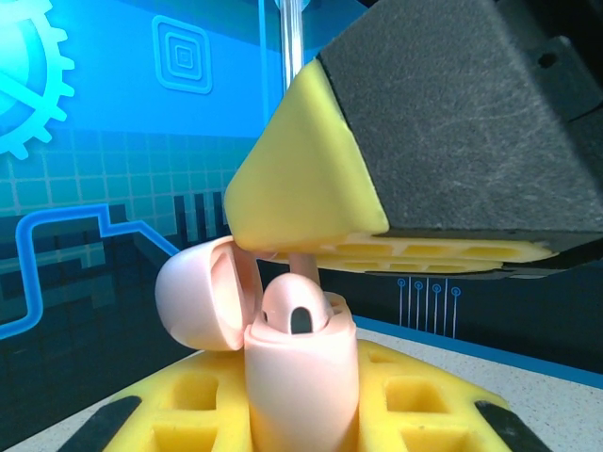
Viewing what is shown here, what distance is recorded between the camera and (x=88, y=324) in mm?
533

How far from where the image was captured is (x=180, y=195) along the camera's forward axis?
0.648 meters

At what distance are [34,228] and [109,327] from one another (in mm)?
183

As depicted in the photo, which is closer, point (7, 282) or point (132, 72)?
point (7, 282)

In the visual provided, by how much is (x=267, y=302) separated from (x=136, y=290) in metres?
0.595

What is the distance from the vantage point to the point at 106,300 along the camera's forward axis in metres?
0.553

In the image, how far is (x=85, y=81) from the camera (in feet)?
1.685

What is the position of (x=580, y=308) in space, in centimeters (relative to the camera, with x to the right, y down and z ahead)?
(45.2, 13.4, 58.7)

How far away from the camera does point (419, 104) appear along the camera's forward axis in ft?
0.189

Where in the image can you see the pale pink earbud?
[300,268]

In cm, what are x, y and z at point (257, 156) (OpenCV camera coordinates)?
(-0.9, -1.4, 7.3)

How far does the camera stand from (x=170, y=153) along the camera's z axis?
62.6 cm

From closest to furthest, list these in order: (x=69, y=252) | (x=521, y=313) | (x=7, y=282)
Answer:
(x=7, y=282) → (x=69, y=252) → (x=521, y=313)

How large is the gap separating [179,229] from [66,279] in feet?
0.635

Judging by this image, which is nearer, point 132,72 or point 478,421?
point 478,421

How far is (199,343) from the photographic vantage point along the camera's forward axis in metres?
0.070

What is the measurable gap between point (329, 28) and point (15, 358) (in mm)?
791

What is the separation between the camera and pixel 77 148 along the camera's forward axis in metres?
0.511

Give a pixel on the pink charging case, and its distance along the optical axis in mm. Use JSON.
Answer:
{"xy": [300, 381], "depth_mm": 56}
